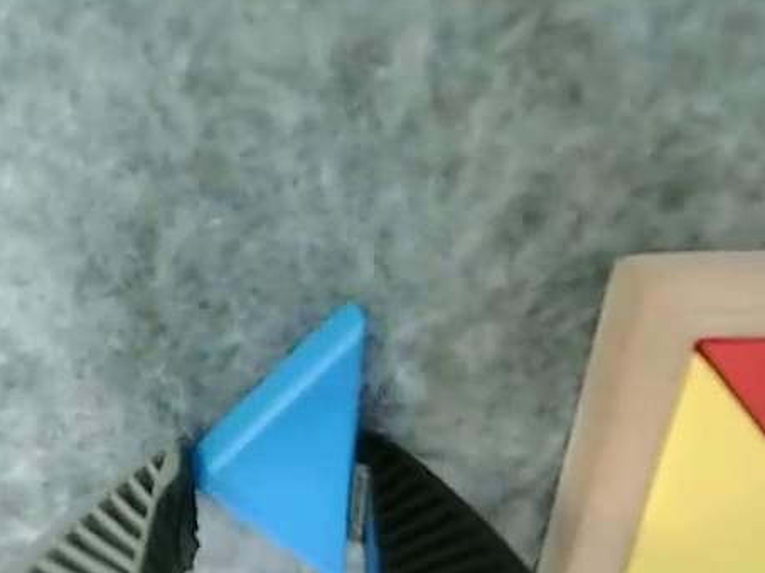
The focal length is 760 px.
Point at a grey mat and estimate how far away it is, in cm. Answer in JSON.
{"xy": [7, 159], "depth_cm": 9.6}
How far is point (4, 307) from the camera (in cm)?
10.6
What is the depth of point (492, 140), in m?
0.094
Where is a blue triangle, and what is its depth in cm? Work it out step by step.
Location: (288, 432)
Edges: (206, 433), (355, 445)
Span in pixels = sqrt((355 - 206)**2 + (445 - 433)**2) = 149 px
Actual span ~ 2.3 cm
Depth = focal length * actual span / span in pixels = 760 * 2.3 / 149 = 11.7 cm
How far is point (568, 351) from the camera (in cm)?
10.9
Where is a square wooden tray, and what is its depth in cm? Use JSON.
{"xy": [592, 425], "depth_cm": 11.5}
